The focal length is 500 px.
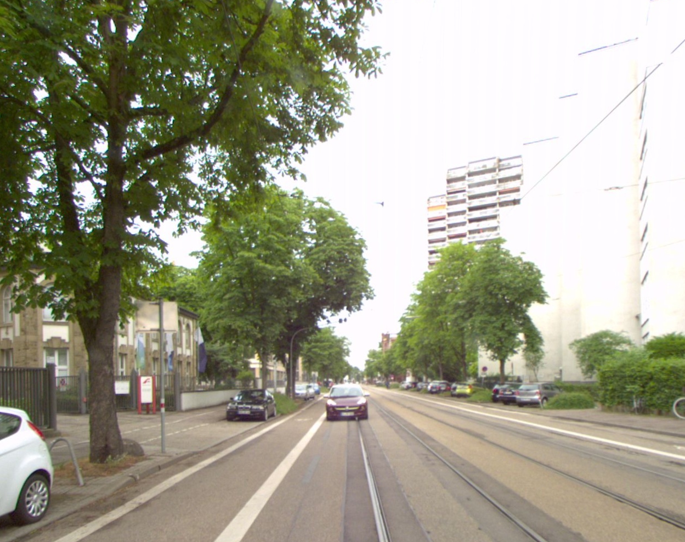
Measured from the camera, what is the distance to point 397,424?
56.9 ft

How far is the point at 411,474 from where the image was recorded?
802cm

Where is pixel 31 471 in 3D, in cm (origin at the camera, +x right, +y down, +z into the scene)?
(-365, 233, 556)

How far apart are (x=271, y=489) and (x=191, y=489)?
1381 mm

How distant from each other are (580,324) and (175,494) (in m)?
41.5

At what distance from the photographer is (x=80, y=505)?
266 inches

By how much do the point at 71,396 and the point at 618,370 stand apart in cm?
2580

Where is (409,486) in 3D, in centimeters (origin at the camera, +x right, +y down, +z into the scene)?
(103, 321, 703)

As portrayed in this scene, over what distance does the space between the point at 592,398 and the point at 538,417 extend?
741cm

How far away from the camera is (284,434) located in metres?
15.9

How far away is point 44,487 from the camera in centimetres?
574

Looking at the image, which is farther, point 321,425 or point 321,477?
point 321,425

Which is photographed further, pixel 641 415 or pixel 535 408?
pixel 535 408

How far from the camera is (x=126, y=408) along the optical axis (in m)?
25.2

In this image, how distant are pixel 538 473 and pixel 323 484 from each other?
11.9 feet

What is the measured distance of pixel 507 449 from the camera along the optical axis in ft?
34.9

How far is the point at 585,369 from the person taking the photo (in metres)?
36.1

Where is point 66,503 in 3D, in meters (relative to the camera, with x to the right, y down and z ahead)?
(-4.13, 3.42, 6.96)

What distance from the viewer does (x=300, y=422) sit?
20.8 meters

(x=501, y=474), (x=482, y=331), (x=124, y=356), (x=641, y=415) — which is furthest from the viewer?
(x=482, y=331)

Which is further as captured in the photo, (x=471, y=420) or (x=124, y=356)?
(x=124, y=356)

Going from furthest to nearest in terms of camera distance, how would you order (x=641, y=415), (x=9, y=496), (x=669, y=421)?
1. (x=641, y=415)
2. (x=669, y=421)
3. (x=9, y=496)

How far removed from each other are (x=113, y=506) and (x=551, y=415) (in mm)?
19048
